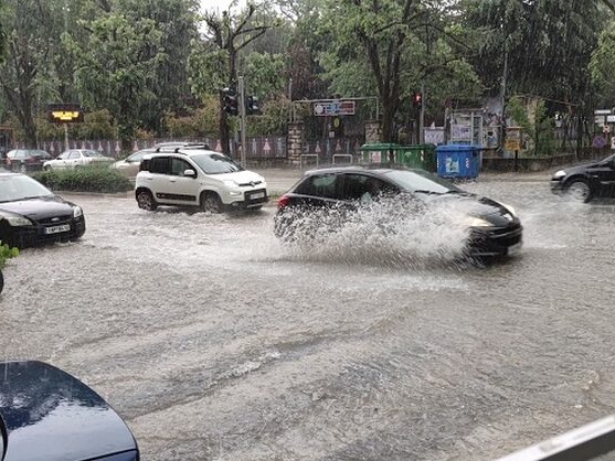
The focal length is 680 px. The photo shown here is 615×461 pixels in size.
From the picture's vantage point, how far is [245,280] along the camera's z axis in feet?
30.3

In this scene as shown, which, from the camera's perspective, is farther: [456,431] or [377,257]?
[377,257]

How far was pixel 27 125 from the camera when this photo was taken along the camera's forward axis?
139 feet

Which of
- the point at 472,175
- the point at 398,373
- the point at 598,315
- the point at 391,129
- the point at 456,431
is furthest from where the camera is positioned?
the point at 391,129

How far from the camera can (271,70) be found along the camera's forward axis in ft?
98.9

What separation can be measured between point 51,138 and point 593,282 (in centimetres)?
4745

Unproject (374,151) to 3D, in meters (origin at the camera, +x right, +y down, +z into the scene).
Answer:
(2.41, -2.82, 24.19)

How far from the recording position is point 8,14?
8.11m

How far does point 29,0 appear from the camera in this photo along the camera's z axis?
41132mm

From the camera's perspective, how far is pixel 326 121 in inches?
1469

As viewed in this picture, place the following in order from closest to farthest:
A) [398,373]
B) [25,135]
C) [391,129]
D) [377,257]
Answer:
[398,373]
[377,257]
[391,129]
[25,135]

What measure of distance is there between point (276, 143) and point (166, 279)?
2649 cm

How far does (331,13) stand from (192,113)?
19.7 metres

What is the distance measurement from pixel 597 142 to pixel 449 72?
8.20 metres

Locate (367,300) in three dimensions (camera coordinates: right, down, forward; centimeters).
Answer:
(69, 81, 778)

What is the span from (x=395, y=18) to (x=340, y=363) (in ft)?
63.9

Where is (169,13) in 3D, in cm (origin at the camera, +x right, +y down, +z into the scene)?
(-866, -1362, 4250)

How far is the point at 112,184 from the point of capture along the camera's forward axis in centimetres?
2423

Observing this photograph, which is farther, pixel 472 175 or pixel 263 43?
pixel 263 43

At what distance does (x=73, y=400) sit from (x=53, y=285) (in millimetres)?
7514

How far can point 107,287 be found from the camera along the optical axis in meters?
9.21

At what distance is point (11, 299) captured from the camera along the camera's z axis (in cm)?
866

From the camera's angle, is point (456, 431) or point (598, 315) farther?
point (598, 315)
